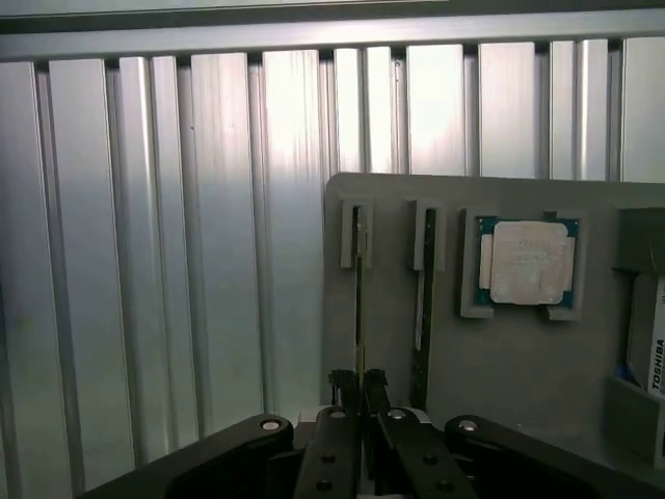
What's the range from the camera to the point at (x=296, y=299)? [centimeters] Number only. 23.4
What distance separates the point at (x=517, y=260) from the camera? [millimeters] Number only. 211
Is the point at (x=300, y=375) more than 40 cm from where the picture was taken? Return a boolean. False
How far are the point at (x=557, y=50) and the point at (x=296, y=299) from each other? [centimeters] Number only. 20.1
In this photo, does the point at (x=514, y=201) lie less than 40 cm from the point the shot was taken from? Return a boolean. True
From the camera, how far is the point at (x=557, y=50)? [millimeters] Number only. 224
